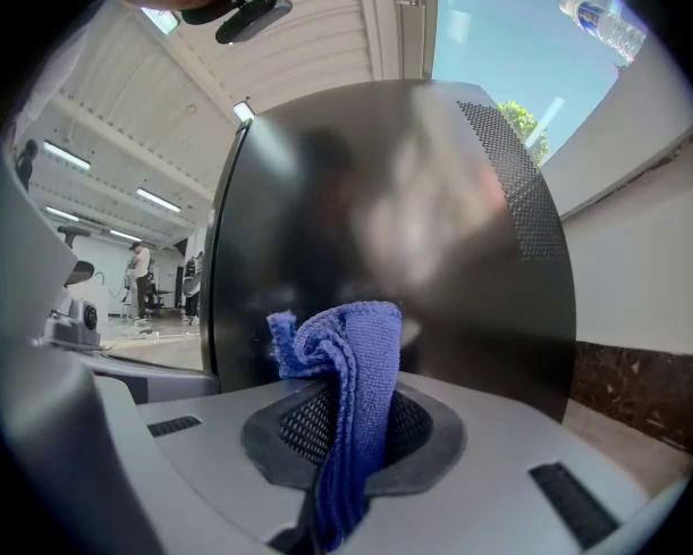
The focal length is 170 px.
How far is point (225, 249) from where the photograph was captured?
0.505 feet

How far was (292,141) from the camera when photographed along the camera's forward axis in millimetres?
167

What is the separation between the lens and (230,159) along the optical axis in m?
0.181

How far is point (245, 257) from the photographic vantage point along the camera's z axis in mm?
148

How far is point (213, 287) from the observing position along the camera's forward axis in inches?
5.96

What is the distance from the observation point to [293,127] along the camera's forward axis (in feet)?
0.571

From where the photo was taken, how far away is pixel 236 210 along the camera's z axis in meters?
0.158

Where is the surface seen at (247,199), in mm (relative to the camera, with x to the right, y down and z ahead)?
(-104, -82, 158)

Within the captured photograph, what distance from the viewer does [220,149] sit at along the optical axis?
2265mm

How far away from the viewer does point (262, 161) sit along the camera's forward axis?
16.6 centimetres
